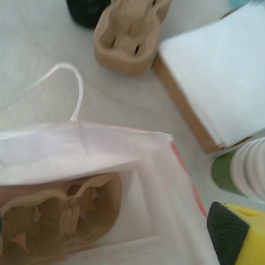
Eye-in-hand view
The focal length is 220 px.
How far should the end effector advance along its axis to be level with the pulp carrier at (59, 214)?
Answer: About 140mm, forward only.
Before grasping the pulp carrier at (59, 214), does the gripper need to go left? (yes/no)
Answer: Yes.
